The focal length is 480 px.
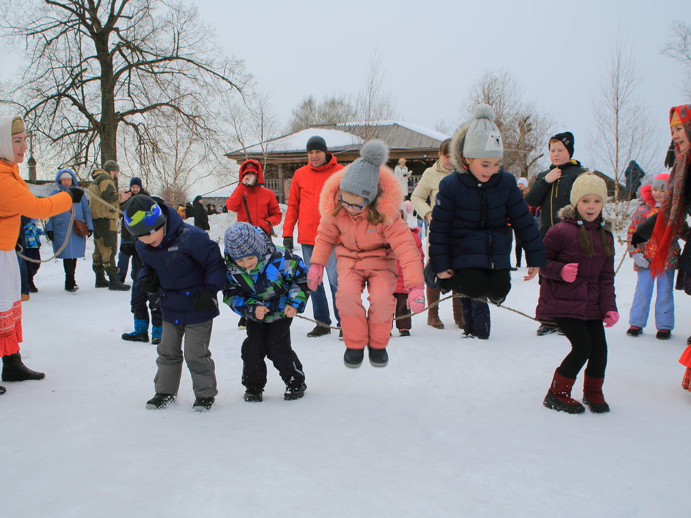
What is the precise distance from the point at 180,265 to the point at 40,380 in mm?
1973

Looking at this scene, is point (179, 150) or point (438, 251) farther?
point (179, 150)

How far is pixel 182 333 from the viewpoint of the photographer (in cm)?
365

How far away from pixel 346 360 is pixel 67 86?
71.6 ft

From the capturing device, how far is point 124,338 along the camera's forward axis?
5.67 meters

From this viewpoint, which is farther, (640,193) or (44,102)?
(44,102)

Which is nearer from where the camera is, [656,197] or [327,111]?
[656,197]

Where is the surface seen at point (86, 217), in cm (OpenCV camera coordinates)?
(-475, -77, 902)

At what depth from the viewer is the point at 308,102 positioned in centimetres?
5893

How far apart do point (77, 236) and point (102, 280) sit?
1031 millimetres

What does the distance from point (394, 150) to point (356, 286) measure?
23.8 m

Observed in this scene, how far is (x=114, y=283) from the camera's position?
913 cm

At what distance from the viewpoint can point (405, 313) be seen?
6.17m

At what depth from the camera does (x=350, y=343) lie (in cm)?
342

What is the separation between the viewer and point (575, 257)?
133 inches

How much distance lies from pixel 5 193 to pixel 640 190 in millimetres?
6563

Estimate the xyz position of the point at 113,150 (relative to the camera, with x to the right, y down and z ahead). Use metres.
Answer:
(-9.67, -4.55, 20.49)

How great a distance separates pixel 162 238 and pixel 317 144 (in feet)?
8.24

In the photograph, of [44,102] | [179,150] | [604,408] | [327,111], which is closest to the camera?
[604,408]

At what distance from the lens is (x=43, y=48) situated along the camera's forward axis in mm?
19789

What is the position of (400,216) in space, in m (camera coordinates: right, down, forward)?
(0.42, -0.32, 3.62)

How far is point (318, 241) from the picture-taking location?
368 centimetres

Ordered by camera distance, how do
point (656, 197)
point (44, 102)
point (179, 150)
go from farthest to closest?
point (179, 150) → point (44, 102) → point (656, 197)
